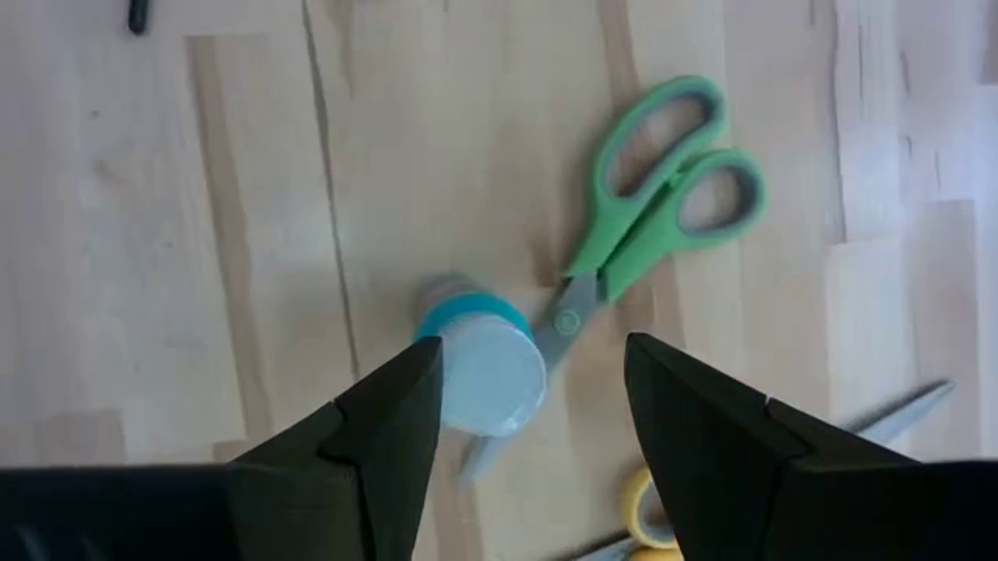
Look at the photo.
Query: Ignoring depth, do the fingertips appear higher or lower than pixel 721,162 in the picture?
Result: lower
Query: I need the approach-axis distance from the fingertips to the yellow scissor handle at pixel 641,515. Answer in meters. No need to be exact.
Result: 0.08 m
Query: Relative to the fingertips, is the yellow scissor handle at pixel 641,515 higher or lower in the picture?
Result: lower
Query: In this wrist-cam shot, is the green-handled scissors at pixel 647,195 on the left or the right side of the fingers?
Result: right
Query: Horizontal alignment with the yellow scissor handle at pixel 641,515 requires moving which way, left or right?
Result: right
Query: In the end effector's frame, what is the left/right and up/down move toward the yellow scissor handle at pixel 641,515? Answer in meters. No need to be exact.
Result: right 0.05 m; down 0.12 m
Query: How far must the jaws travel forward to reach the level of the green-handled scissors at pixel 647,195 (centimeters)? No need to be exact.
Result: 11 cm
